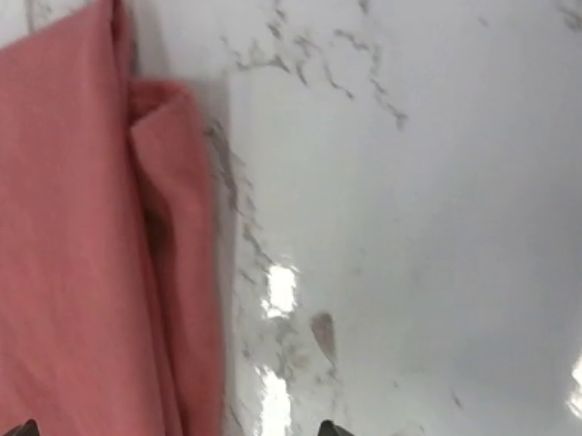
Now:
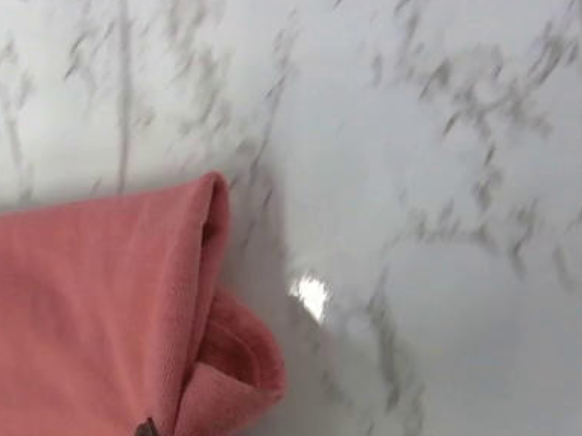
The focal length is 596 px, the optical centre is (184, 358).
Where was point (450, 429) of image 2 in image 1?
[272, 213]
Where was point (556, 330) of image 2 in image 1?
[331, 122]
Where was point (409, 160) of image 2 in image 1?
[226, 12]
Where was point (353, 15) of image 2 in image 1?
out of view
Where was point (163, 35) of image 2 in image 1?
out of view
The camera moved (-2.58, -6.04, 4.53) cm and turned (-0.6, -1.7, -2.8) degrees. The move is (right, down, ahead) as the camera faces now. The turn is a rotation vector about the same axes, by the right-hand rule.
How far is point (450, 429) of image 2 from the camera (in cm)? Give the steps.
In image 1: (272, 213)
Lens distortion: small
Corrected for the turn = (272, 213) rotated by (0.6, 1.7, 2.8) degrees = (298, 211)
Disparity in y = 211 − 429 = -218 px
Pixels from centre = 211 − 358 = -147 px
Depth = (focal length × move down − pixels from centre × move ahead) ÷ disparity = (596 × (-6.04) − (-147) × 4.53) ÷ (-218) = (-3599.84 − (-665.91)) ÷ (-218) = -2933.93 ÷ (-218) = 13.5 cm
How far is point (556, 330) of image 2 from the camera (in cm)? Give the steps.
In image 1: (331, 122)
Lens distortion: small
Corrected for the turn = (331, 122) rotated by (0.6, 1.7, 2.8) degrees = (362, 121)
Disparity in y = 121 − 330 = -209 px
Pixels from centre = 121 − 358 = -237 px
Depth = (focal length × move down − pixels from centre × move ahead) ÷ disparity = (596 × (-6.04) − (-237) × 4.53) ÷ (-209) = (-3599.84 − (-1073.61)) ÷ (-209) = -2526.23 ÷ (-209) = 12.1 cm
